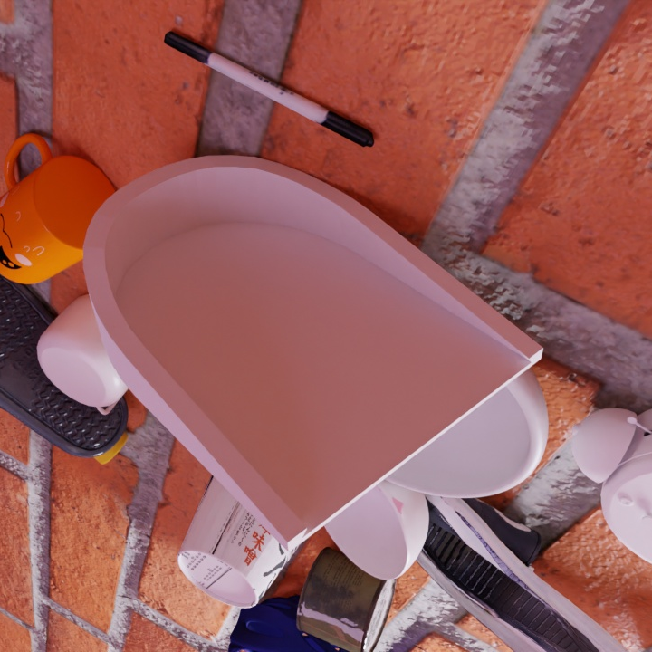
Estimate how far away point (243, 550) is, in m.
0.748
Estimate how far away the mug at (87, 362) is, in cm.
78.6
